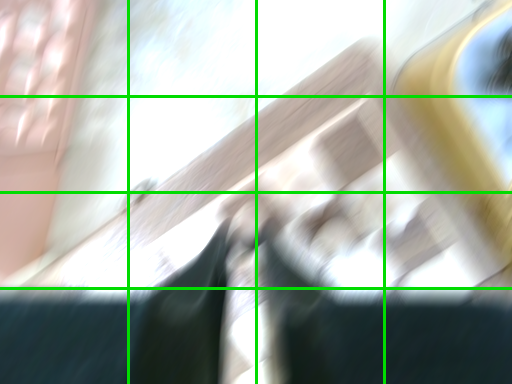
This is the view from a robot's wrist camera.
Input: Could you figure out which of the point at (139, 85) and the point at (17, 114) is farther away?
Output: the point at (139, 85)
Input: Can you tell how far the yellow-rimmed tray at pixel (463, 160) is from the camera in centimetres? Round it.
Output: about 17 centimetres
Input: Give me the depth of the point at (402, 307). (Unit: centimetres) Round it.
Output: about 3 centimetres
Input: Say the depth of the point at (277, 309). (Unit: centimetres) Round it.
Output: about 6 centimetres
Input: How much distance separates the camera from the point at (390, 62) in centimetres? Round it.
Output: about 19 centimetres
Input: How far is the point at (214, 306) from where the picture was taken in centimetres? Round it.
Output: about 7 centimetres
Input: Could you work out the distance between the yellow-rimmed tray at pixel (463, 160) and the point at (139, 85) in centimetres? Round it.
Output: about 17 centimetres
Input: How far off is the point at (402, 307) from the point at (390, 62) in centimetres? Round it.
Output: about 19 centimetres
